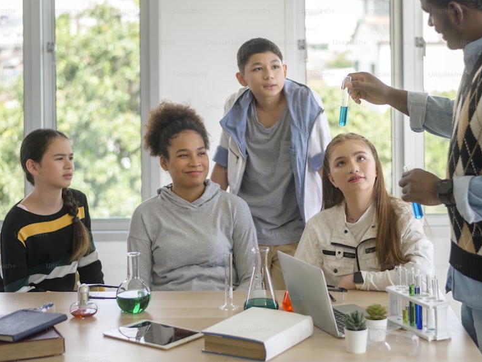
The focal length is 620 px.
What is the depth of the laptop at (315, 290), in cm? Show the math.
Endpoints: (277, 252), (354, 311)
Actual span ≈ 26.2 cm
Apparent span = √((354 − 277)² + (311 − 252)²) = 97 px
Depth = focal length × actual span / apparent span = 620 × 26.2 / 97 = 167.5 cm
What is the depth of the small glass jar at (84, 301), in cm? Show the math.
Endpoints: (83, 283), (83, 318)
Actual span ≈ 10.3 cm
Apparent span = 318 − 283 = 35 px
Depth = focal length × actual span / apparent span = 620 × 10.3 / 35 = 182.5 cm
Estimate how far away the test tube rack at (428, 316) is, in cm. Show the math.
Endpoints: (388, 310), (451, 327)
Actual span ≈ 16.8 cm
Apparent span = √((451 − 388)² + (327 − 310)²) = 65 px
Depth = focal length × actual span / apparent span = 620 × 16.8 / 65 = 160.2 cm
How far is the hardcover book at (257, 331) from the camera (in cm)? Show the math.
Endpoints: (207, 328), (302, 341)
Actual span ≈ 23.9 cm
Apparent span = √((302 − 207)² + (341 − 328)²) = 96 px
Depth = focal length × actual span / apparent span = 620 × 23.9 / 96 = 154.4 cm
